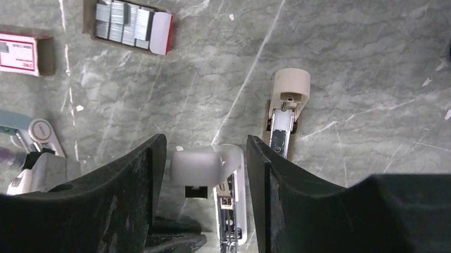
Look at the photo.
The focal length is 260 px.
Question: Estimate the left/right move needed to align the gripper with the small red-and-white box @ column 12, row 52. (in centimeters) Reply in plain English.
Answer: From here, 19.0 centimetres left.

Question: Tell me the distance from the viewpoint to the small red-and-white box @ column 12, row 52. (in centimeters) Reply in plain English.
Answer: I'd estimate 24.7 centimetres.

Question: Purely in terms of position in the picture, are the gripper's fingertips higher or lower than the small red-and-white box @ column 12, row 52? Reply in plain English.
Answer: The gripper's fingertips are lower in the picture.

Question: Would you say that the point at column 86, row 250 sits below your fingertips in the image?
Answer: Yes.

